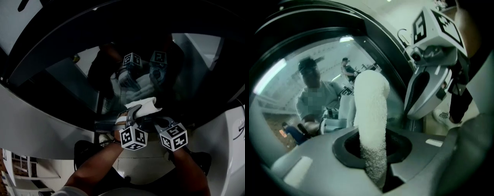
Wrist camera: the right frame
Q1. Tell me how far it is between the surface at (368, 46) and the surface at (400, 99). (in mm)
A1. approx 523 mm

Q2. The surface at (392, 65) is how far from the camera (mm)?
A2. Roughly 365 mm from the viewpoint.

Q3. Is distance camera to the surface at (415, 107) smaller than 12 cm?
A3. Yes

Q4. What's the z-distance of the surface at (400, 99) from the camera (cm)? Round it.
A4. The surface at (400, 99) sits about 53 cm away.

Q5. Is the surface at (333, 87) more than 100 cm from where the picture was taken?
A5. No

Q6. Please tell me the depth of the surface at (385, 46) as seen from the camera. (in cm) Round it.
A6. It's roughly 30 cm from the lens.

